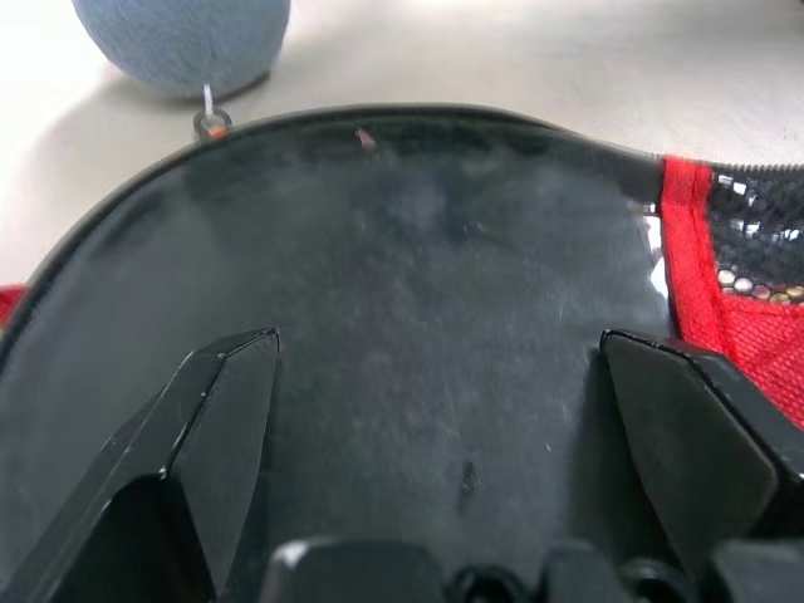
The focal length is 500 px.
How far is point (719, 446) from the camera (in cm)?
6.6
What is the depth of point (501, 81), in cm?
18.5
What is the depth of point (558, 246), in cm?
12.1
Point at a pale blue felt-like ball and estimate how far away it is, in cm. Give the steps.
Pixel: (146, 44)
Opposite edges: (101, 48), (279, 48)
Size in pixels = 279 - 101 = 178 px
Real size ≈ 6.0 cm
Depth = focal length × real size / size in pixels = 500 × 6.0 / 178 = 16.9 cm
